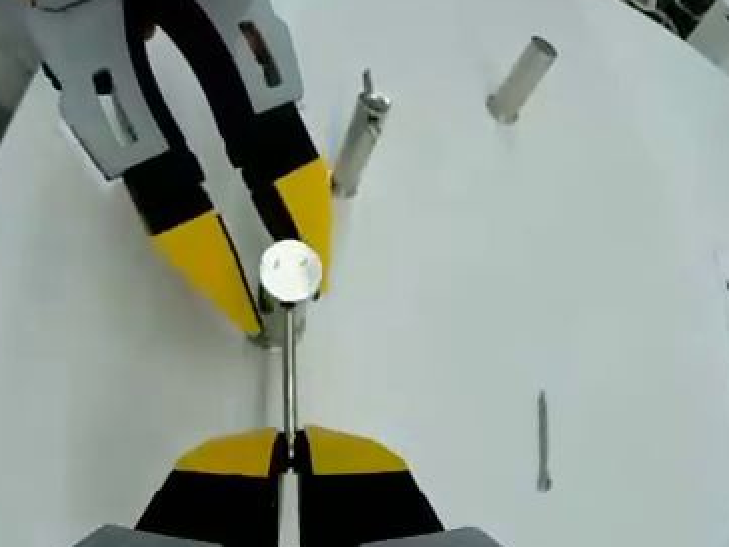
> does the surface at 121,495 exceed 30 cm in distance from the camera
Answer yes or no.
No.
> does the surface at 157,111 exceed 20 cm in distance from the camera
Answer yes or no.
No.
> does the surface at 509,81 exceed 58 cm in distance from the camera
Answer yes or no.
No.
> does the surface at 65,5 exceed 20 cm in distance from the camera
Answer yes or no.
No.
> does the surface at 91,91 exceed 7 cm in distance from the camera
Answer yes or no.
Yes.
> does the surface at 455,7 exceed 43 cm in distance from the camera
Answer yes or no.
No.
